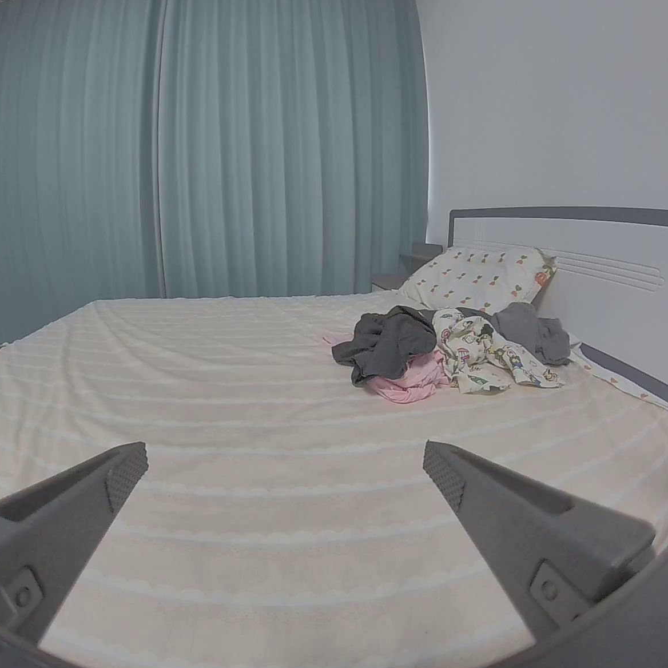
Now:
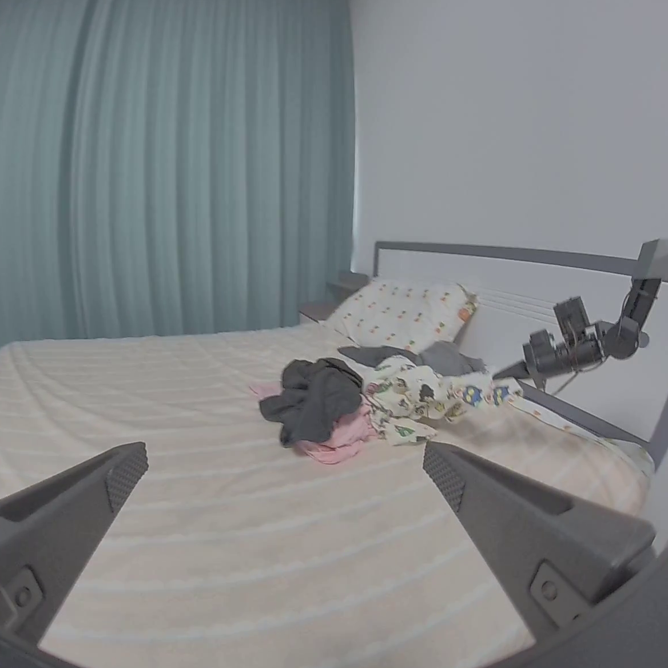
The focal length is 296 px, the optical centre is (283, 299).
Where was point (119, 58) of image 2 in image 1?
[191, 39]
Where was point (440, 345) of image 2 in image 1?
[516, 305]
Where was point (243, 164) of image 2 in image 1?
[317, 135]
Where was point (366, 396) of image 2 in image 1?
[440, 344]
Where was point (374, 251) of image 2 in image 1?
[449, 221]
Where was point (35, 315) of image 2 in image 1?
[118, 278]
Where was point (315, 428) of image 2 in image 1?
[388, 366]
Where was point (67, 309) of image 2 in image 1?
[149, 272]
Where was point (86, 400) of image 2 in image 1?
[166, 342]
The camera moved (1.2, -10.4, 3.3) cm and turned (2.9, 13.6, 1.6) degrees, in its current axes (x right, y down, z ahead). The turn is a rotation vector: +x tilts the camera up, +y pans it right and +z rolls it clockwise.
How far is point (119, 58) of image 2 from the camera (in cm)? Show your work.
Match in image 1: (191, 39)
Lens distortion: too large to triangulate
Depth: about 127.9 cm
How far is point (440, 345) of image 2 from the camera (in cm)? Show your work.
Match in image 1: (516, 305)
Lens distortion: too large to triangulate
Depth: about 88.4 cm
